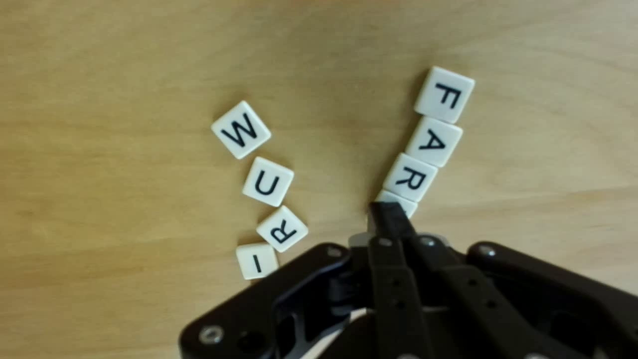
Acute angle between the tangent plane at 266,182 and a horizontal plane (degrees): 1
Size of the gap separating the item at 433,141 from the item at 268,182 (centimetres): 5.1
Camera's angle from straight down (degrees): 24
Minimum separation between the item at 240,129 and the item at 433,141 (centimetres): 5.9
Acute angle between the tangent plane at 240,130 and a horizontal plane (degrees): 0
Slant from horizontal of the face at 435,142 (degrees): 1
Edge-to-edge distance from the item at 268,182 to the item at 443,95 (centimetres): 5.8
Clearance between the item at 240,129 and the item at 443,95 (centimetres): 6.1
